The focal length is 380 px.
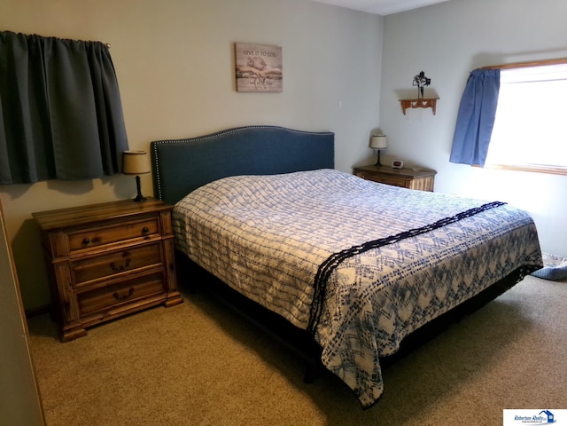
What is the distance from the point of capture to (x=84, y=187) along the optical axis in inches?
110

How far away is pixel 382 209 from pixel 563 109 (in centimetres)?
202

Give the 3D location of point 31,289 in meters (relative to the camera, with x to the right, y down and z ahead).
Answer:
(-1.80, 0.55, 2.70)

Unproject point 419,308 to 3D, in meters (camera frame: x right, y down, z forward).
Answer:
(0.68, 0.48, 1.89)

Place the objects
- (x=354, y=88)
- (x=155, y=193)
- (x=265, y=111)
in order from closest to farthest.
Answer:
(x=155, y=193) → (x=265, y=111) → (x=354, y=88)

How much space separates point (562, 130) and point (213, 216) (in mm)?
3132

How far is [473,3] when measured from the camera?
12.0 feet

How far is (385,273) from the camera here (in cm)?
176

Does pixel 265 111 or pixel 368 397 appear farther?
pixel 265 111

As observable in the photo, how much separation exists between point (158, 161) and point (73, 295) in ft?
3.86

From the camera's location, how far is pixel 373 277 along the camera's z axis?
5.65ft

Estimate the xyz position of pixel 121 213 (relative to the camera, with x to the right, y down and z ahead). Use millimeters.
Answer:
(-1087, 3, 2547)

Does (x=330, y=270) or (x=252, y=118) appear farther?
(x=252, y=118)

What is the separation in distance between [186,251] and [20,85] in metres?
1.50

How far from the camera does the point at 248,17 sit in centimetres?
335

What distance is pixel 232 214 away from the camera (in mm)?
2672

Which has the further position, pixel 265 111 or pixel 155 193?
pixel 265 111

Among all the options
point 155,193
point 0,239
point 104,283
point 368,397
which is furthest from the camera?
point 155,193

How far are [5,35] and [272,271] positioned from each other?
7.04ft

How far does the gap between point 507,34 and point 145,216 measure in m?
3.54

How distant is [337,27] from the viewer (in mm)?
4031

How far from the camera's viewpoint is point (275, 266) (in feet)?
6.68

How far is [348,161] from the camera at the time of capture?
4.53 metres
